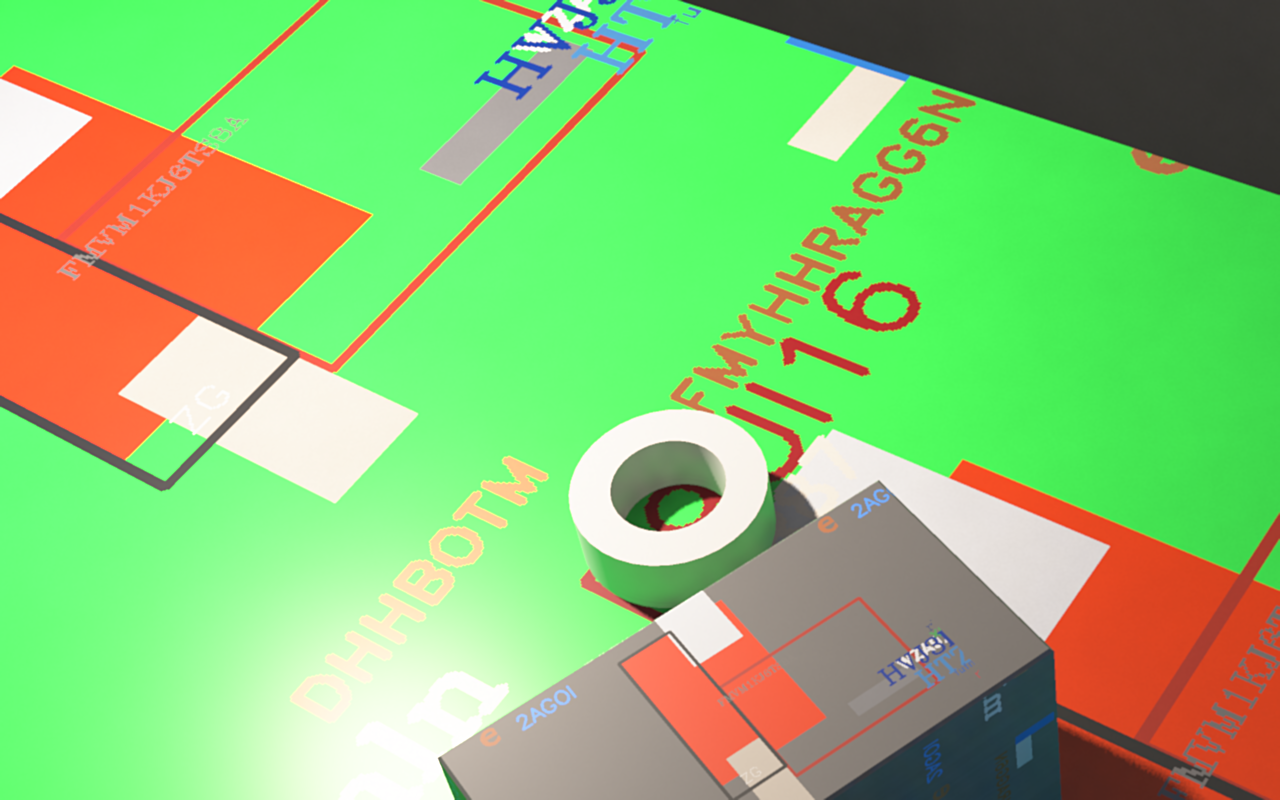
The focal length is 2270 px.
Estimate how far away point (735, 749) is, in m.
0.496
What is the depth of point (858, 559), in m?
0.525
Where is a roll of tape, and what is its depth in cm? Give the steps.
Location: (657, 465)
Opposite edges: (584, 555), (757, 447)
Apparent size = √((757 − 584)² + (555 − 447)²) = 204 px
True size ≈ 5.6 cm
Distance = focal length × true size / apparent size = 2270 × 5.6 / 204 = 62.3 cm
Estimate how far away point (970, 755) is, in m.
0.508
